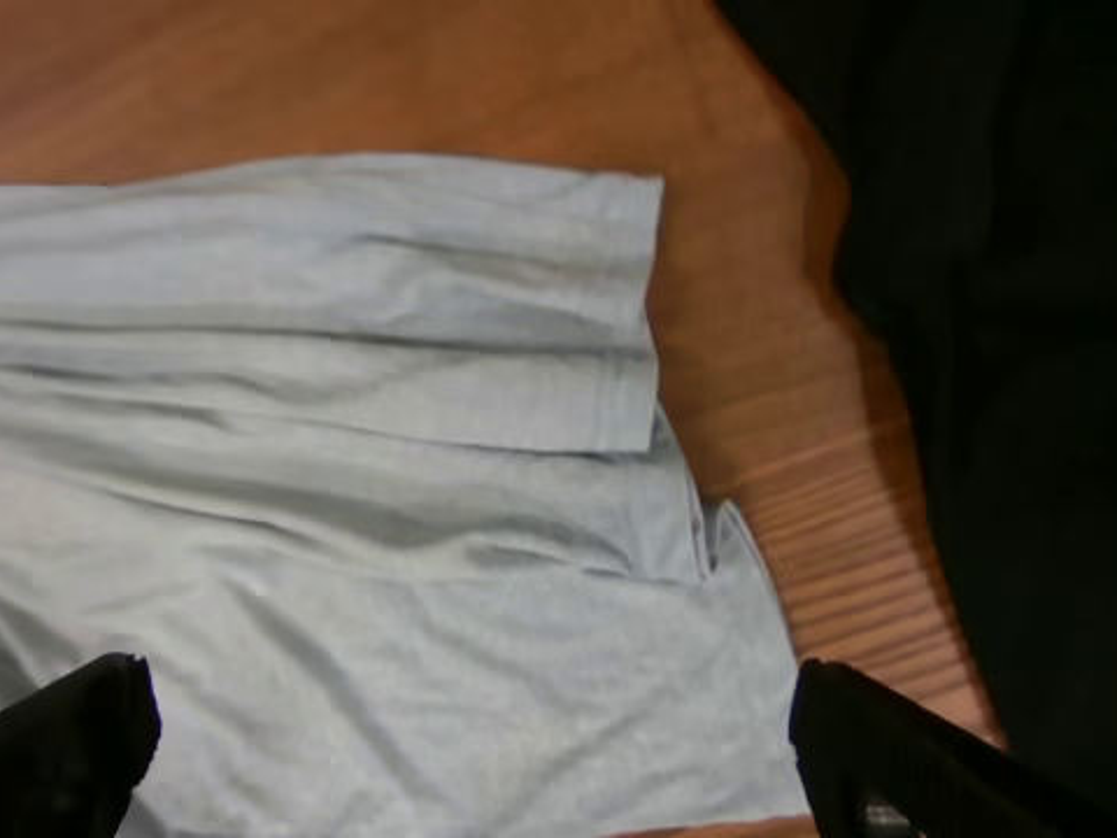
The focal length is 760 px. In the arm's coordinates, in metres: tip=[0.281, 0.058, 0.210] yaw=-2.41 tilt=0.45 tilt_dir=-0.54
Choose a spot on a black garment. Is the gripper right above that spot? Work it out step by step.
Black garment: at (1020, 117)
Spot straight below the gripper: (550, 505)
Offset right in the picture ≈ 0.171 m
Offset up in the picture ≈ 0.147 m
Picture right, in the arm's axes = (cos(yaw), sin(yaw)) = (cos(-2.41), sin(-2.41)) = (-0.744, -0.668)
Picture up, in the arm's axes = (-sin(yaw), cos(yaw)) = (0.668, -0.744)
Move = offset right × picture right + offset up × picture up = 0.171 × (-0.744, -0.668) + 0.147 × (0.668, -0.744) = (-0.029, -0.224) m
New position = tip + move = (0.281, 0.058) + (-0.029, -0.224) = (0.252, -0.166) m
Length of the move = √((-0.029)² + (-0.224)²) = 0.226 m
Lined up (within 0.02 m)? 0.226 ≥ 0.02, so no
